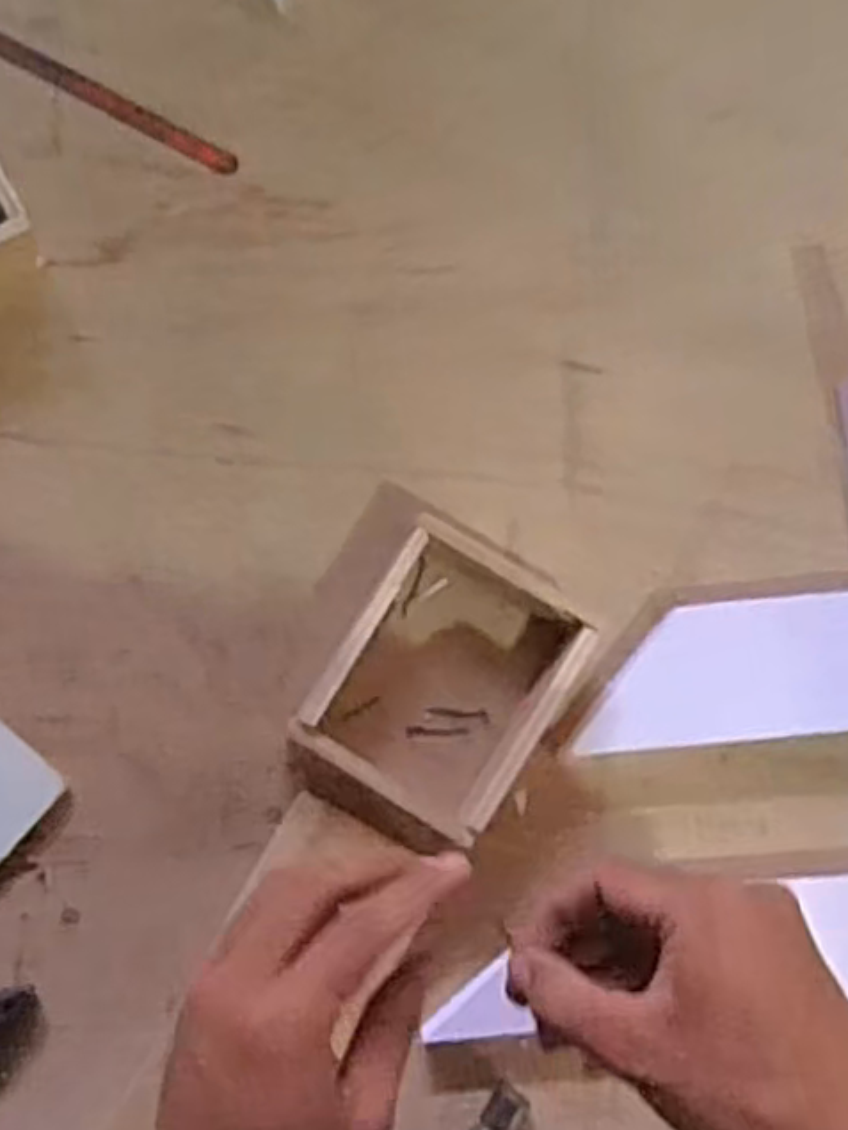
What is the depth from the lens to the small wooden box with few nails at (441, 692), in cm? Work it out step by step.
Edge pixels: (501, 549), (343, 811)
True size across the view: about 15.1 cm
Size in pixels = sqrt((501 - 343)^2 + (811 - 549)^2) = 306 px
Focal length: about 1120 px
Distance = focal length * true size / size in pixels = 1120 * 15.1 / 306 = 55.3 cm
